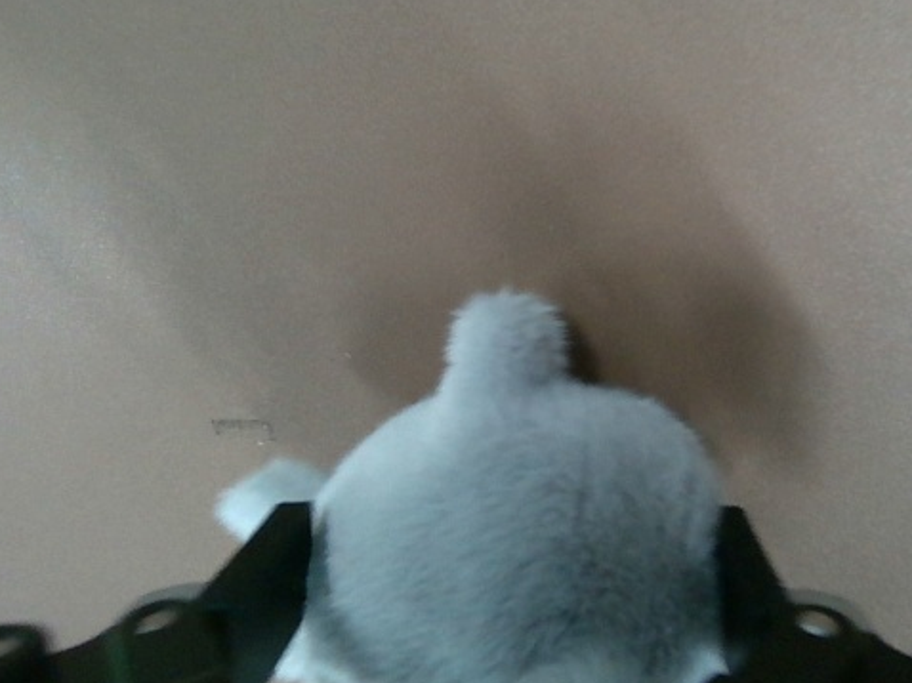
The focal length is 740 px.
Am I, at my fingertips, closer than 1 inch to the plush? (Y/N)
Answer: N.
